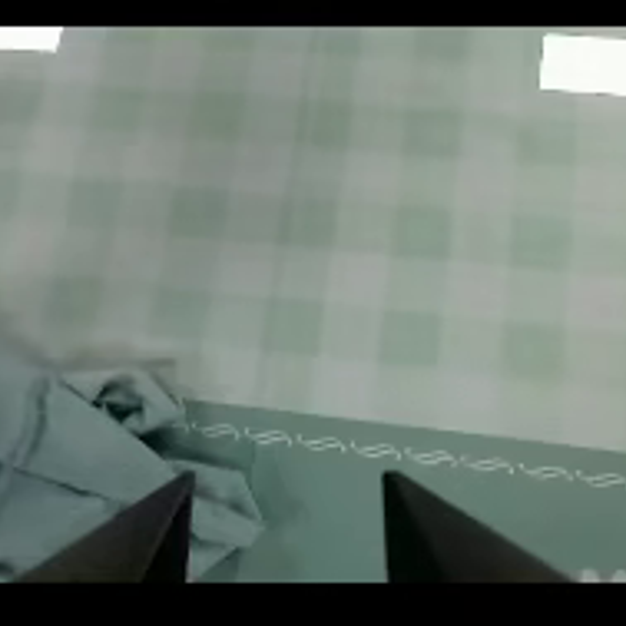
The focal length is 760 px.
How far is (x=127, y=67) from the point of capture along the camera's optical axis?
1.953 ft

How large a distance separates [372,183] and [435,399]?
0.162m

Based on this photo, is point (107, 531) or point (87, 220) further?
point (87, 220)

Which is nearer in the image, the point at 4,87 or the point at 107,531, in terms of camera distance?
the point at 107,531

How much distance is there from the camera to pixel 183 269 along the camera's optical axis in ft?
1.772

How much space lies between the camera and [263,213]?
550mm

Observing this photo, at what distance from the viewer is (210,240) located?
1.792 ft

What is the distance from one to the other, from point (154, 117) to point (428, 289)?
0.812 ft

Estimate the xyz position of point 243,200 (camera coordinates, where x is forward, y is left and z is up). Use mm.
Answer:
(555, 51, 82)

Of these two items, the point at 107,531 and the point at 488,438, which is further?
the point at 488,438

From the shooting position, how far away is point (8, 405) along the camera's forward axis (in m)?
0.515

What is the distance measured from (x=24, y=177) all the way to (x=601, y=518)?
46.9 cm

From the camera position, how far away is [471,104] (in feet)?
1.853

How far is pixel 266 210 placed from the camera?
1.807 ft

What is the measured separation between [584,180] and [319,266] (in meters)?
0.193

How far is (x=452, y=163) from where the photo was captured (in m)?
0.551

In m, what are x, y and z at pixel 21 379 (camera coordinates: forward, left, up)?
(0.521, 0.204, -0.046)

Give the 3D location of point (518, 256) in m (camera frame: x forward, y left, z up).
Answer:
(0.525, -0.140, 0.038)

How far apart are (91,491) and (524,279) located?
32.1 centimetres

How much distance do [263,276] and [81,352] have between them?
139mm

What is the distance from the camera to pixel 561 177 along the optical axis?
21.30 inches
